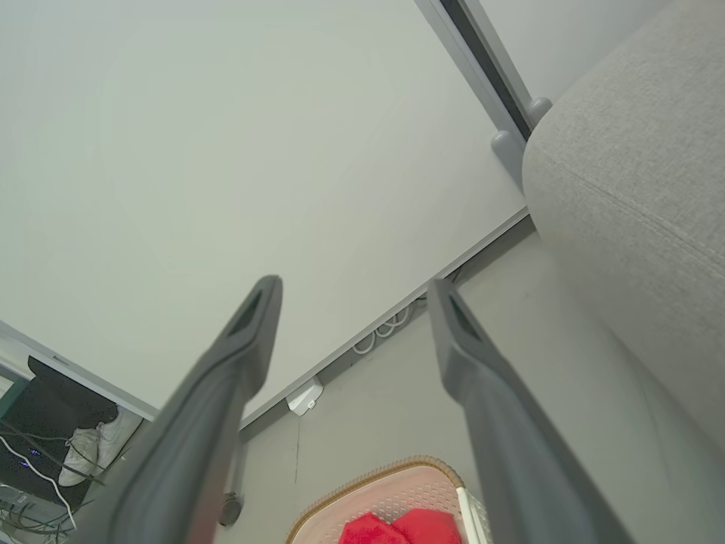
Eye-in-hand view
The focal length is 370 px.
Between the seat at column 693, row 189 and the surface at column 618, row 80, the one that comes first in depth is the seat at column 693, row 189.
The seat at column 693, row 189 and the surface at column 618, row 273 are 8.2 centimeters apart.
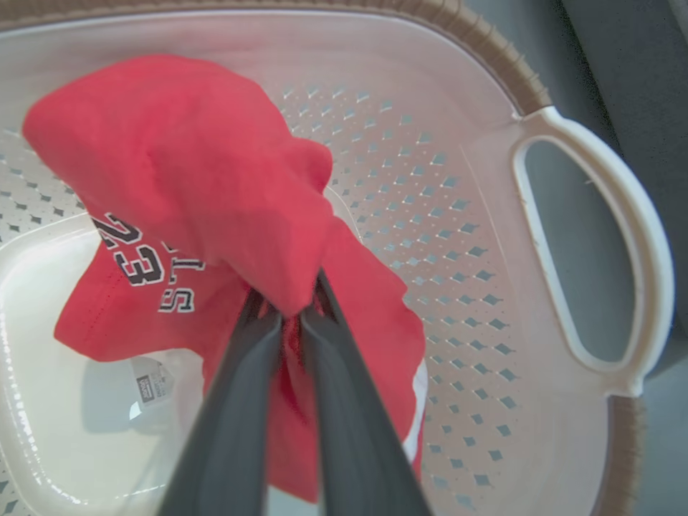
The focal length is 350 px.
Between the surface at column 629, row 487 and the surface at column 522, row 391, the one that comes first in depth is the surface at column 629, row 487.
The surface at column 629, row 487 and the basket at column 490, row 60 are 15.1 centimeters apart.
